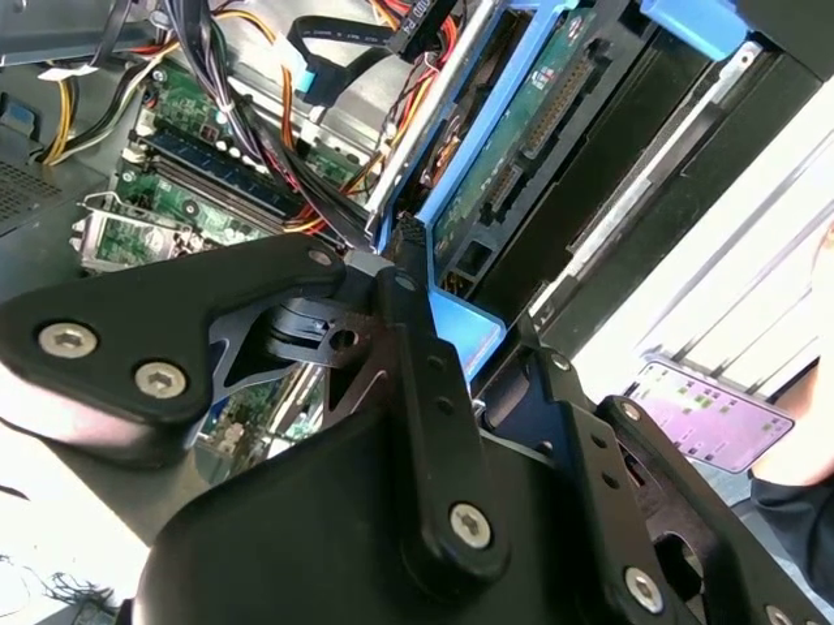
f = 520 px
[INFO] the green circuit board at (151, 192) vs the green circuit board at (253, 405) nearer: green circuit board at (151, 192)
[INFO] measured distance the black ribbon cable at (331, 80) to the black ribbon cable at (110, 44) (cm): 15
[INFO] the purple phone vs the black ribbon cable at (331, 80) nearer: black ribbon cable
